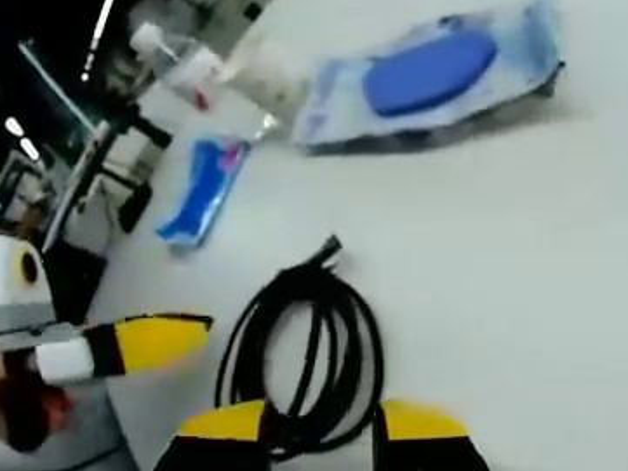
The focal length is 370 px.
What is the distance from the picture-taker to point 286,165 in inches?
12.53

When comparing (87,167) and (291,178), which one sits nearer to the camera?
(291,178)

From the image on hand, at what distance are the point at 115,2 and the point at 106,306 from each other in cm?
508.3

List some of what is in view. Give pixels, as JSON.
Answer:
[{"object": "cable", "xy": [301, 353]}]

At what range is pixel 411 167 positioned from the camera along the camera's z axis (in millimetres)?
212

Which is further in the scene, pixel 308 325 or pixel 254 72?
pixel 254 72

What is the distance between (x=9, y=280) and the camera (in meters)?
0.17

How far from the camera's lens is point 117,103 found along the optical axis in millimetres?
691

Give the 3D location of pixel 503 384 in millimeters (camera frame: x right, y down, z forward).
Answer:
(74, 58, 121)

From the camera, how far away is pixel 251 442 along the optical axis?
0.08 metres

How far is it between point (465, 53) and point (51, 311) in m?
0.34

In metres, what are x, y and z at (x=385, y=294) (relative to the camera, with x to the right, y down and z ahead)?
(0.036, 0.030, 0.183)

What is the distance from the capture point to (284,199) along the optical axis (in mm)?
294

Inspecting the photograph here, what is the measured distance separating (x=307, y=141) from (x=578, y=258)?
216mm

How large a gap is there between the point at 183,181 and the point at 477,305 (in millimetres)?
475

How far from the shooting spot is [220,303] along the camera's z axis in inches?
11.43

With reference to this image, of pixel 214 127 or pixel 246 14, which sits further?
pixel 246 14

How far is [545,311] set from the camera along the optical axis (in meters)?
0.12
